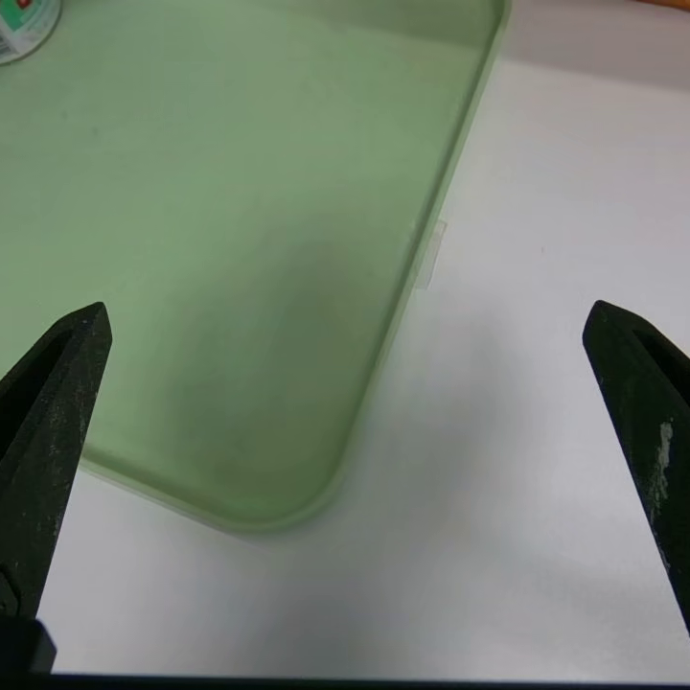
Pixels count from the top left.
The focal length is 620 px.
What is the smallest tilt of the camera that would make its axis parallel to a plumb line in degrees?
19°
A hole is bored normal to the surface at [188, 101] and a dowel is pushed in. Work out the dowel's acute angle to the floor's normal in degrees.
0°
